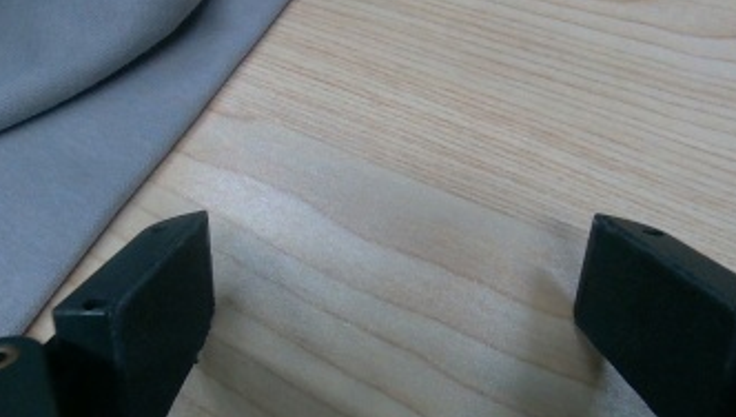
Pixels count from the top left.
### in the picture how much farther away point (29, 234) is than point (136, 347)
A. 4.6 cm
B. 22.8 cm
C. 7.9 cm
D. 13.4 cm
A. 4.6 cm

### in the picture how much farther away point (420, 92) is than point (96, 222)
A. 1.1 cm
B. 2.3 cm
B. 2.3 cm

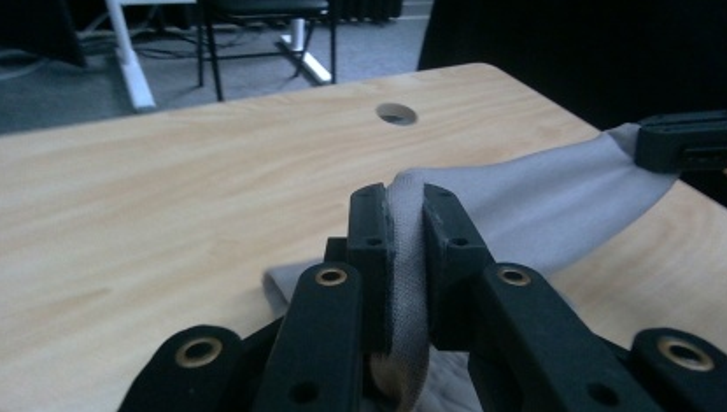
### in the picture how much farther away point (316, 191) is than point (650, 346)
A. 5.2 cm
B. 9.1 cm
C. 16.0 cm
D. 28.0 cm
D. 28.0 cm

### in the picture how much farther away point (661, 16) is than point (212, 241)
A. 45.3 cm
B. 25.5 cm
A. 45.3 cm

